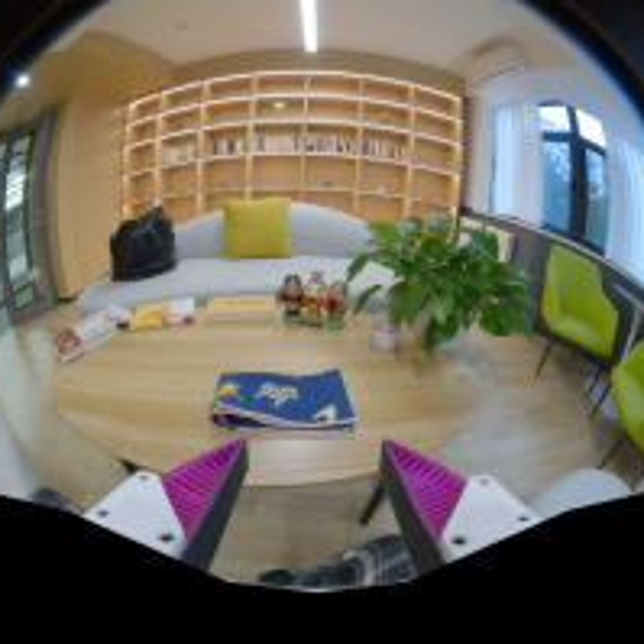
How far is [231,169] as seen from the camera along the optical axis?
2.729 m

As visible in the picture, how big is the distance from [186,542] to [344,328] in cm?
72.9

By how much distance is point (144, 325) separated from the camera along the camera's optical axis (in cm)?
69.4

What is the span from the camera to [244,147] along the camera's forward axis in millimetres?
2593

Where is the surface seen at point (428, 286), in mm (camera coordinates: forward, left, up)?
(530, -211, 72)

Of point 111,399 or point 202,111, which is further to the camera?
point 202,111

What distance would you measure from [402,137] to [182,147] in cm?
250.7

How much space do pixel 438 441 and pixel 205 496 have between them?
447 millimetres

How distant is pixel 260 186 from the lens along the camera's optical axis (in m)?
2.785

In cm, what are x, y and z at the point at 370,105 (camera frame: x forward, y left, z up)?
(232.5, -52.7, 233.9)

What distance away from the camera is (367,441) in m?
0.433

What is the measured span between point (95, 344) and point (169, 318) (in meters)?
0.247

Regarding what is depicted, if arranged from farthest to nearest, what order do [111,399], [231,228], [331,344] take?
[231,228], [331,344], [111,399]

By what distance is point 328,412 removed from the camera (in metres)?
0.476

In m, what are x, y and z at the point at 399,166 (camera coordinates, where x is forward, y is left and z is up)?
(2.826, -0.895, 1.800)

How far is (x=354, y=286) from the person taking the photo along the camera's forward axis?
1.276 m

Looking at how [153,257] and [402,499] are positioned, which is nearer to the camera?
[402,499]

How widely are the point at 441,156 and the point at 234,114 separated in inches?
96.28

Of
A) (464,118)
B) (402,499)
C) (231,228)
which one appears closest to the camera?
(402,499)

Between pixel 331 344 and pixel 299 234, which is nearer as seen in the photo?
pixel 331 344

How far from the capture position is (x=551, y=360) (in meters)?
1.586

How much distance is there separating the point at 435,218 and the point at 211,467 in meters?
0.703

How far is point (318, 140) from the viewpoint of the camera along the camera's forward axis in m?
2.618
